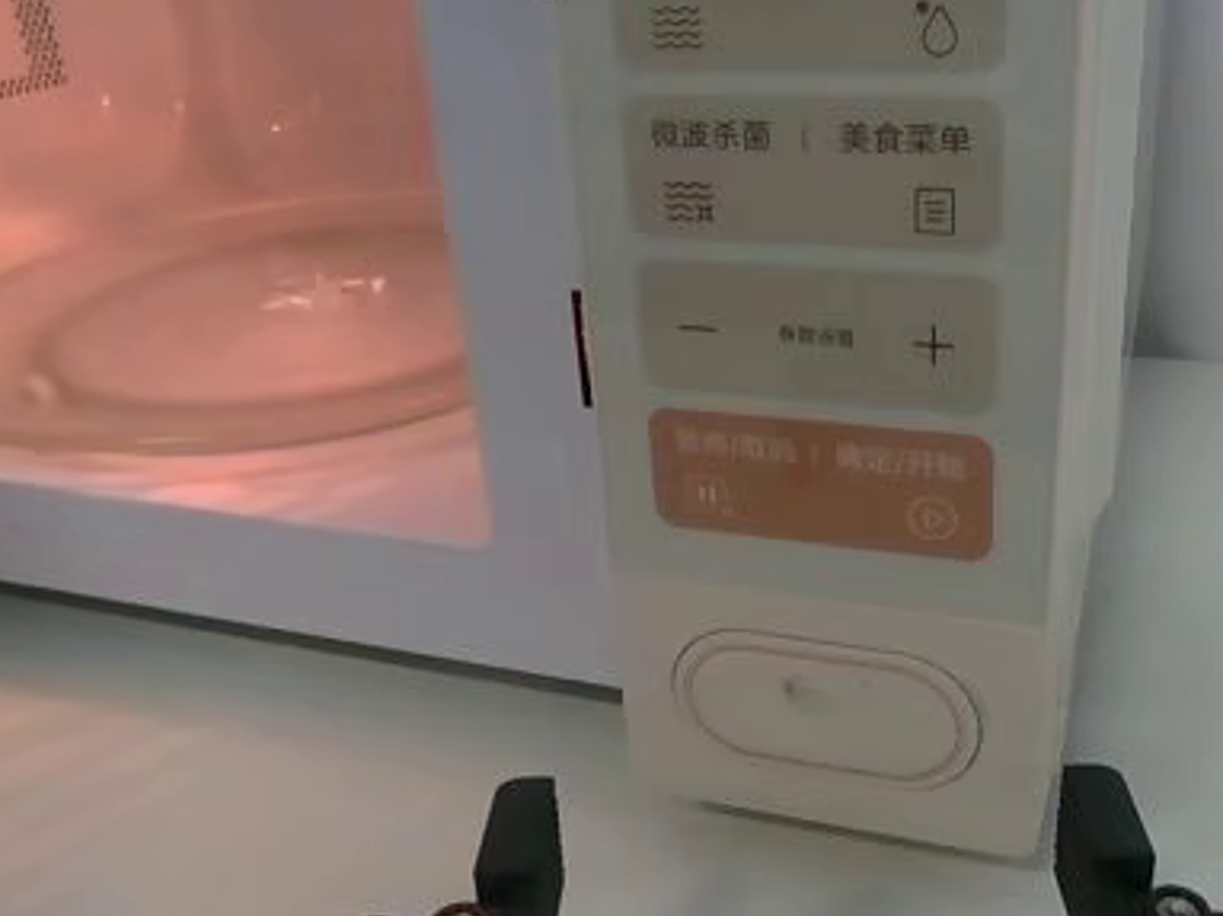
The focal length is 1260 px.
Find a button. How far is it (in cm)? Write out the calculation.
Location: (822, 716)
Opposite edges: (676, 681), (978, 731)
Apparent size = √((978 - 676)² + (731 - 681)²) = 306 px
Actual size ≈ 5.6 cm
Distance = focal length · actual size / apparent size = 1260 · 5.6 / 306 = 23.1 cm
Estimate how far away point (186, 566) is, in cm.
28.6
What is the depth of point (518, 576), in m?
0.246
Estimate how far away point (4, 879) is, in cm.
25.2
